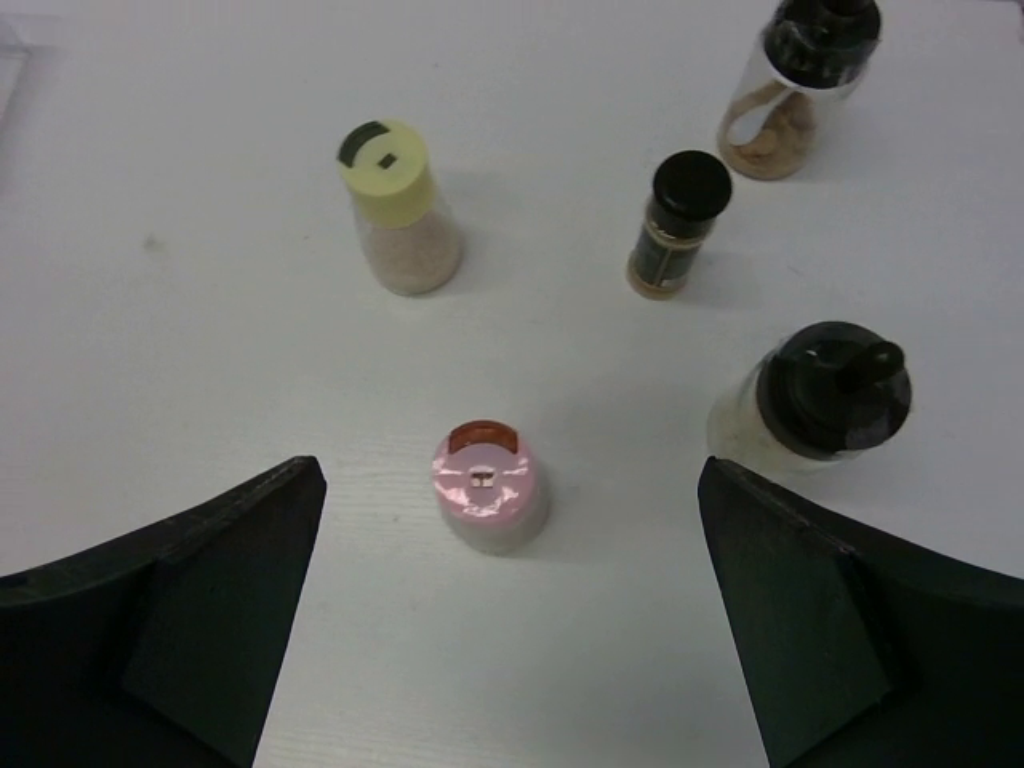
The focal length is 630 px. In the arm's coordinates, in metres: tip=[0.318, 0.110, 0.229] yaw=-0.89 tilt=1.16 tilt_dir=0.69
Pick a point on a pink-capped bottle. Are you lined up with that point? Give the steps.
Pink-capped bottle: pixel (490, 488)
Going straight down, the gripper lands at: (517, 518)
Offset right in the picture ≈ -0.012 m
Offset up in the picture ≈ 0.012 m
Picture right, in the arm's axes = (cos(yaw), sin(yaw)) = (cos(-0.89), sin(-0.89)) = (0.629, -0.777)
Picture up, in the arm's axes = (-sin(yaw), cos(yaw)) = (0.777, 0.629)
Move = offset right · picture right + offset up · picture up = -0.012 · (0.629, -0.777) + 0.012 · (0.777, 0.629) = (0.002, 0.017) m
Goal = tip + move = (0.318, 0.110) + (0.002, 0.017) = (0.320, 0.127) m
Distance to move = √(0.002² + 0.017²) = 0.017 m
Lined up (within 0.02 m)? 0.017 < 0.02, so yes
